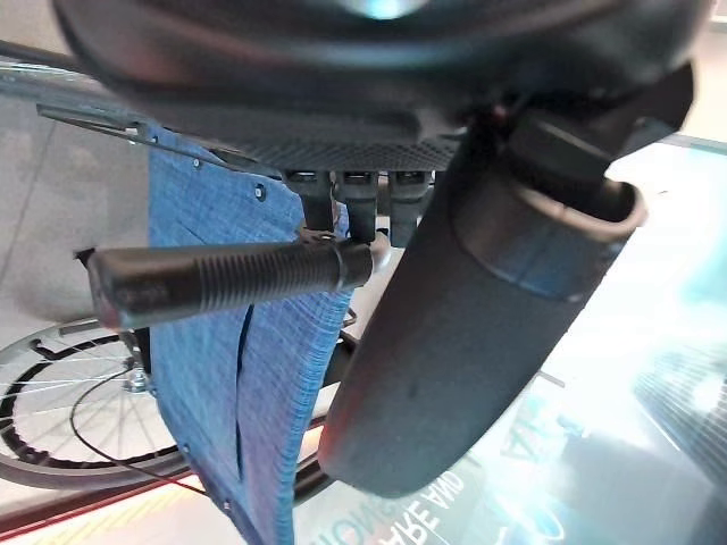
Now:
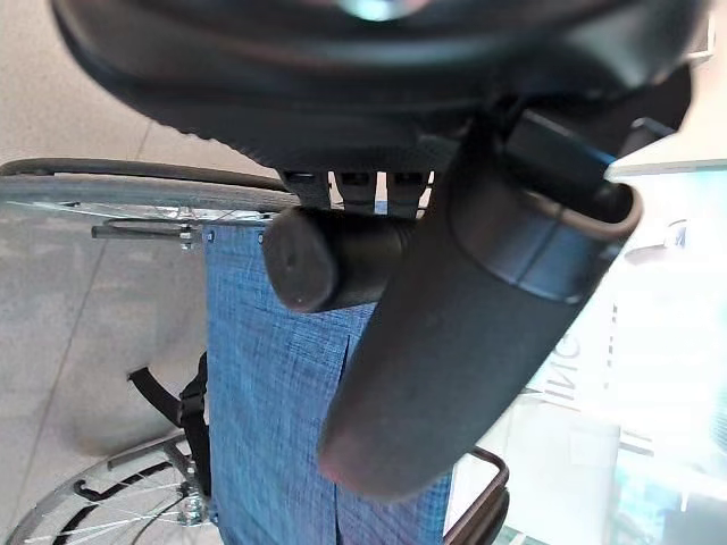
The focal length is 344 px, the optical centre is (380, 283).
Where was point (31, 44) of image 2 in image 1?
out of view
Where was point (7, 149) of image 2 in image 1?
out of view
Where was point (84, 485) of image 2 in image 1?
[40, 344]
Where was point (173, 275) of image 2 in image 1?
[130, 160]
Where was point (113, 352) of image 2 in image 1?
[66, 229]
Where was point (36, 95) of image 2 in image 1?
out of view
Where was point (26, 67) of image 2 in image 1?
out of view
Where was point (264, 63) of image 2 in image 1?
on the gripper
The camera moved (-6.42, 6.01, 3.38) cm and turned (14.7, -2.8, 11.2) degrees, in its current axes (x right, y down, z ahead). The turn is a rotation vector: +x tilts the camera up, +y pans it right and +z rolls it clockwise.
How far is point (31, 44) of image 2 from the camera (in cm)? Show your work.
Match in image 1: out of view, so can't triangulate
Estimated depth: about 57.0 cm
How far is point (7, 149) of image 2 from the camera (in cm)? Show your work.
Match in image 1: out of view, so can't triangulate
Estimated depth: about 56.3 cm
